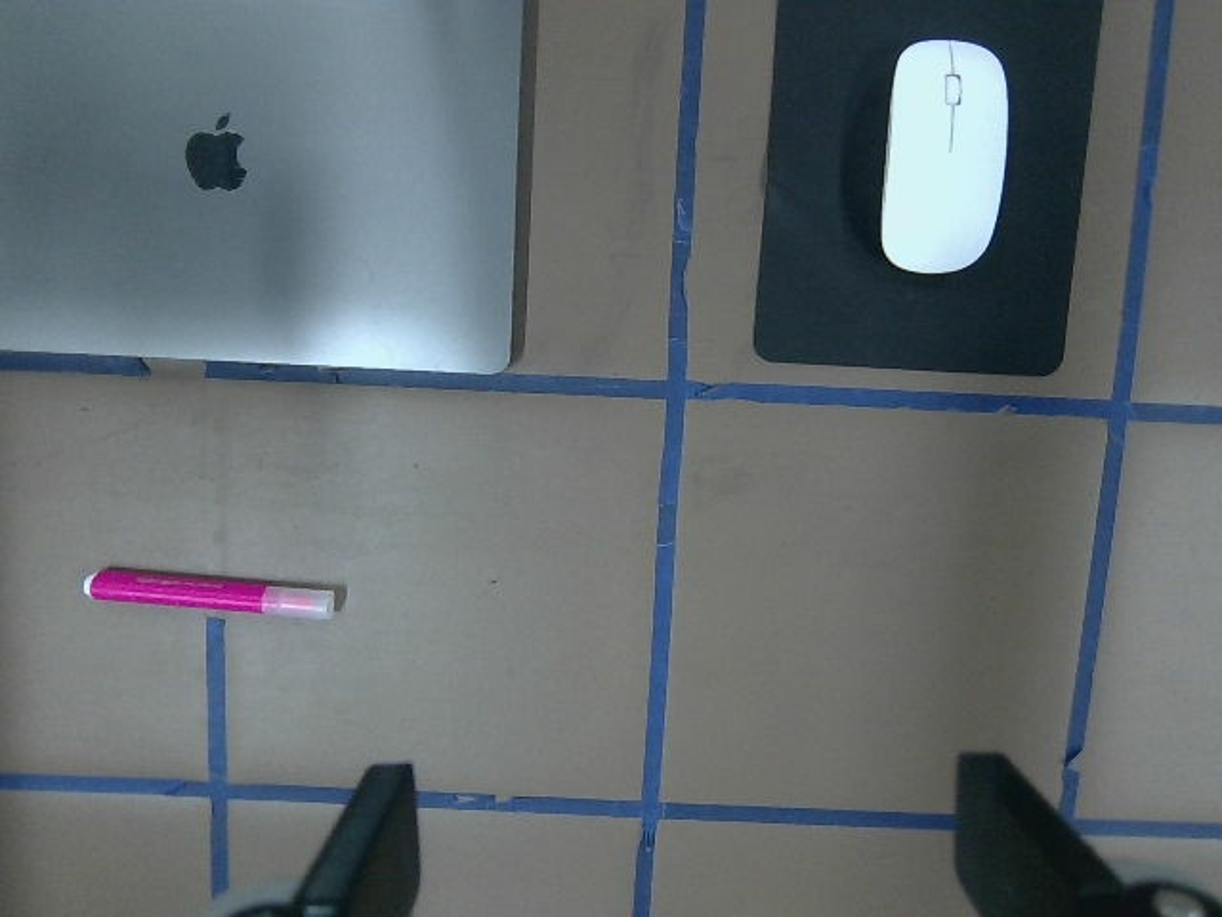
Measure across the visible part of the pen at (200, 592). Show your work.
Actual span ≈ 13.8 cm
Opposite edges: (85, 583), (342, 604)
Apparent span = √((342 - 85)² + (604 - 583)²) = 258 px
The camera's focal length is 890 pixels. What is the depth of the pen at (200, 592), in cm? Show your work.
Depth = focal length × actual span / apparent span = 890 × 13.8 / 258 = 47.6 cm
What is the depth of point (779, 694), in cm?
49.8
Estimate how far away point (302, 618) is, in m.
0.493
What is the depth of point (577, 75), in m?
0.453
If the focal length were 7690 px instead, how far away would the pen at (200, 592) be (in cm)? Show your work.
Depth = focal length × actual span / apparent span = 7690 × 13.8 / 258 = 411.3 cm
